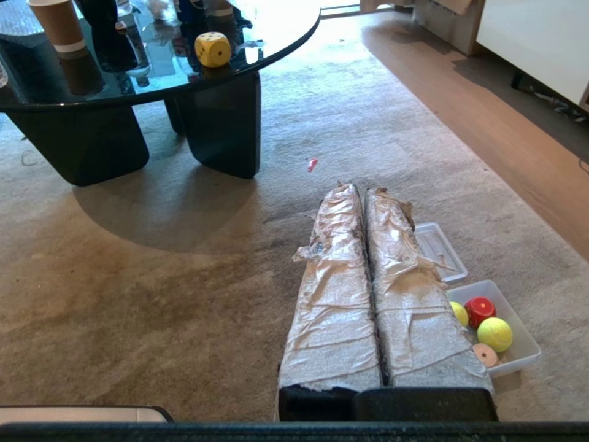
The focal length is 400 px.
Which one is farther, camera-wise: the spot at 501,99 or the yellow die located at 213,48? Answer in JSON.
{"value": "spot at 501,99"}
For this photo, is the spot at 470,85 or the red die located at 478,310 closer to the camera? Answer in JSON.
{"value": "red die located at 478,310"}
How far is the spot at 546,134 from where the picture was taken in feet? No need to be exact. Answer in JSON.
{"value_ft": 4}
